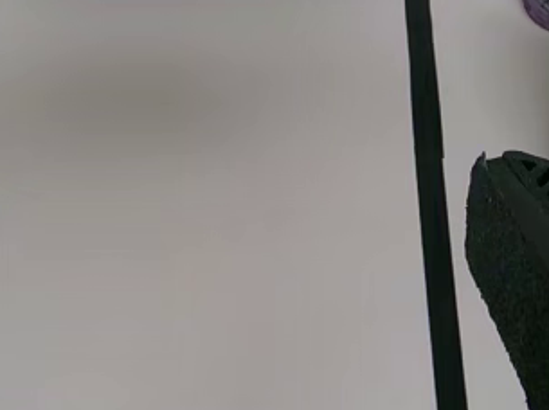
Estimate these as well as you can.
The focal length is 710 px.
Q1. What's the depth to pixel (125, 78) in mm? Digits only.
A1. 485

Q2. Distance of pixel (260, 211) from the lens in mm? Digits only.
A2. 454

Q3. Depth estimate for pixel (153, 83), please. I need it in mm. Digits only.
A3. 483

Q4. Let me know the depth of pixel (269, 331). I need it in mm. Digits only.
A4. 430

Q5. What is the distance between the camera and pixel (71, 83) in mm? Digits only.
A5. 482

